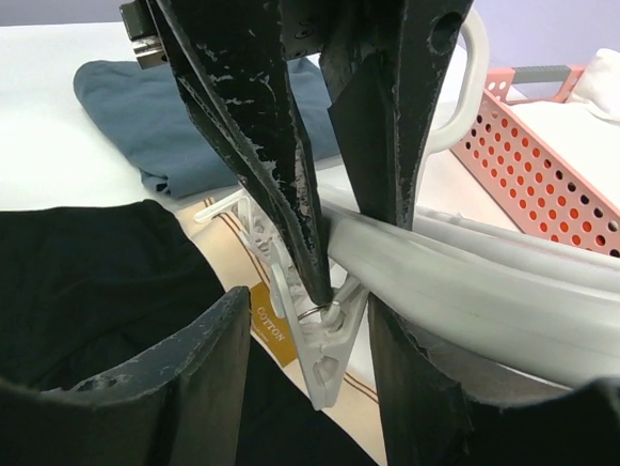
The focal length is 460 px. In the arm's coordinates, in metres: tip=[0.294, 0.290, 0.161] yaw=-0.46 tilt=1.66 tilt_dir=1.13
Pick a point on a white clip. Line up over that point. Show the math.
White clip: at (322, 338)
Going straight down, the gripper lands at: (258, 456)
Offset right in the image ≈ 0.006 m
Offset up in the image ≈ -0.013 m (as if seen from straight overhead; perspective puts the point's pixel above the landing spot)
Image right, in the arm's axes = (cos(yaw), sin(yaw)) = (cos(-0.46), sin(-0.46)) = (0.896, -0.444)
Image up, in the arm's axes = (-sin(yaw), cos(yaw)) = (0.444, 0.896)
Move = offset right × image right + offset up × image up = 0.006 × (0.896, -0.444) + (-0.013) × (0.444, 0.896) = (0.000, -0.014) m
New position = tip + move = (0.294, 0.290) + (0.000, -0.014) = (0.294, 0.276) m
Length of the move = √(0.000² + (-0.014)²) = 0.014 m
Lined up before moving (within 0.02 m)? 0.014 < 0.02, so yes
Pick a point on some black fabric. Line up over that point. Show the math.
Black fabric: at (70, 284)
Going straight down, the gripper lands at: (258, 456)
Offset right in the image ≈ -0.134 m
Offset up in the image ≈ 0.099 m
Image right, in the arm's axes = (cos(yaw), sin(yaw)) = (cos(-0.46), sin(-0.46)) = (0.896, -0.444)
Image up, in the arm's axes = (-sin(yaw), cos(yaw)) = (0.444, 0.896)
Move = offset right × image right + offset up × image up = -0.134 × (0.896, -0.444) + 0.099 × (0.444, 0.896) = (-0.076, 0.148) m
New position = tip + move = (0.294, 0.290) + (-0.076, 0.148) = (0.218, 0.438) m
Length of the move = √((-0.076)² + 0.148²) = 0.166 m
Lined up before moving (within 0.02 m)? 0.166 ≥ 0.02, so no
